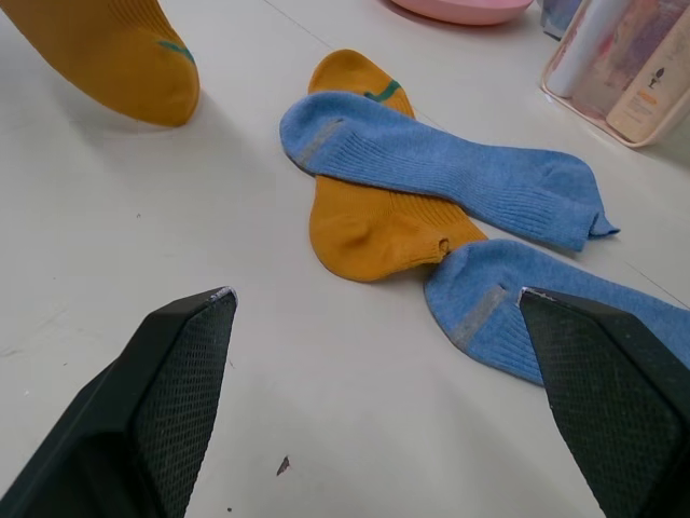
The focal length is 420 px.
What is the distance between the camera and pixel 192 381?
3.00 inches

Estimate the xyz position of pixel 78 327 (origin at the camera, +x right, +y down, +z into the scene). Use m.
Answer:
(-0.111, 0.029, 0.174)

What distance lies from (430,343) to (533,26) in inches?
18.62

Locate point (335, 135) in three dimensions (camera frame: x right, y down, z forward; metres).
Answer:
(-0.005, -0.078, 0.268)

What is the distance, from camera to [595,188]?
0.908 ft

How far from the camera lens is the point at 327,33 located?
39.7cm

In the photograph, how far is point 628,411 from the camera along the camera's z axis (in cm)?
6.5

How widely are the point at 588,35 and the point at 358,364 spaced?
1.122ft

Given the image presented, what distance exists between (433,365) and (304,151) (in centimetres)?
15.0

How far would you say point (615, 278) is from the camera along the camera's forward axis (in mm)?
241

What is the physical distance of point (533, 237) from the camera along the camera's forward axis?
0.245 metres

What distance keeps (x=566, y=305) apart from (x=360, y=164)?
194 millimetres

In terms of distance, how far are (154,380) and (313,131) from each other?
23.2cm

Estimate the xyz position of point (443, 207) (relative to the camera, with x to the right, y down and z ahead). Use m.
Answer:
(0.059, -0.030, 0.251)

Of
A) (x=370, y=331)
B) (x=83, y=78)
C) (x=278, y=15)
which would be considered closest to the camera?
(x=370, y=331)

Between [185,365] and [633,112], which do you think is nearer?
[185,365]

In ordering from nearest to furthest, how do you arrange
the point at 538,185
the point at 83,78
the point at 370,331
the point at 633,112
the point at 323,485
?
the point at 323,485, the point at 370,331, the point at 83,78, the point at 538,185, the point at 633,112

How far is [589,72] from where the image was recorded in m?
0.353

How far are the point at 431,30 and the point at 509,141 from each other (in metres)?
0.196

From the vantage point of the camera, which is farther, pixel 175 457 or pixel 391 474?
pixel 391 474

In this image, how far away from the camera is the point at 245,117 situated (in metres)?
0.291

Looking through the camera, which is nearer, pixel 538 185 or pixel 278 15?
pixel 538 185

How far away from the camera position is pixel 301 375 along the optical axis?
179mm
